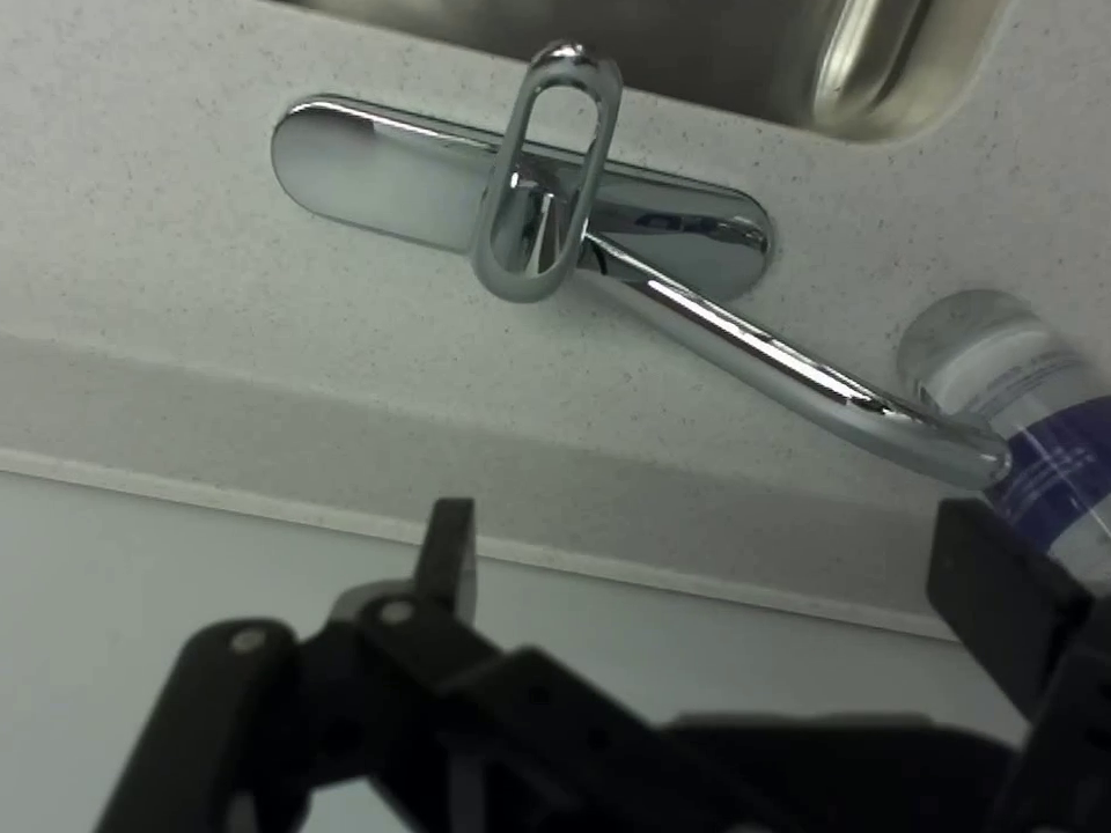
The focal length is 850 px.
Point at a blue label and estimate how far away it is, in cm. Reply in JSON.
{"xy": [1089, 447], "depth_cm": 36.7}
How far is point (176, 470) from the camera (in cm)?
40.1
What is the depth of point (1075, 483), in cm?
36.3
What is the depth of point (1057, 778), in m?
0.077
